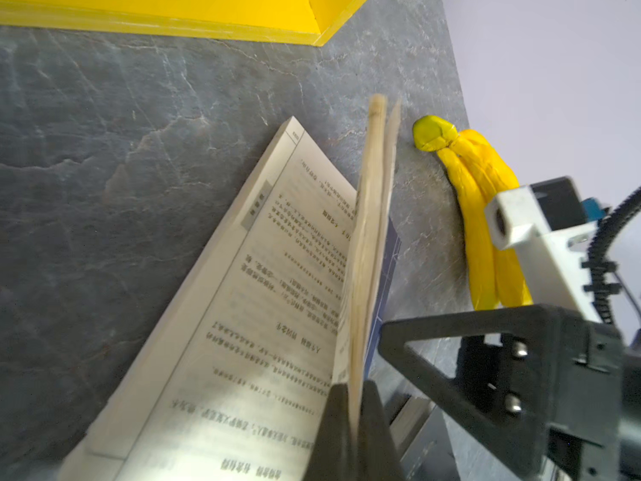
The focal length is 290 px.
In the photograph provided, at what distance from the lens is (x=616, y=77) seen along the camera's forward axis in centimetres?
33.4

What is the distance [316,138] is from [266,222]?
0.252ft

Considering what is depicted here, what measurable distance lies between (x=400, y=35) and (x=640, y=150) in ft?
1.11

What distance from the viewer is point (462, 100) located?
406mm

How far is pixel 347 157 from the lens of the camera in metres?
0.23

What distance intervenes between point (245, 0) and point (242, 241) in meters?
0.14

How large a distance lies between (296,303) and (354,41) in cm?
22.4

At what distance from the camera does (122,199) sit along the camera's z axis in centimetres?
13.4

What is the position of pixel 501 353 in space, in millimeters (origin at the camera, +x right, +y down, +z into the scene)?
(83, 48, 125)

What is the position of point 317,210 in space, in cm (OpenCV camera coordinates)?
(-0.1, -1.9, 19.6)

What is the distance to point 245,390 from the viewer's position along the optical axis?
0.483ft

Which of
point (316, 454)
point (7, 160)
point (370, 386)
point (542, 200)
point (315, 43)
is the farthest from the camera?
point (315, 43)

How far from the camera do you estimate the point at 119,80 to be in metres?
0.14

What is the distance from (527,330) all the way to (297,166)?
0.497 ft

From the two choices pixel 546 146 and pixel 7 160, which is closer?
pixel 7 160

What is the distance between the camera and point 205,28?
6.42 inches

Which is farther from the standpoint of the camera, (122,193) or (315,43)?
(315,43)

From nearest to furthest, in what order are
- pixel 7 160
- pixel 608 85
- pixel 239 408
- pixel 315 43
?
pixel 7 160
pixel 239 408
pixel 315 43
pixel 608 85

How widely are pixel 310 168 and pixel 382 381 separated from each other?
15.4 cm

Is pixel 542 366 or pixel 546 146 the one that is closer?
pixel 542 366

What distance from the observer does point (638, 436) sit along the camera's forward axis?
11.4 centimetres

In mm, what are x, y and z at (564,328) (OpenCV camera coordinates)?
(100, 34, 109)

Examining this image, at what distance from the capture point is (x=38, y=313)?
0.374 ft
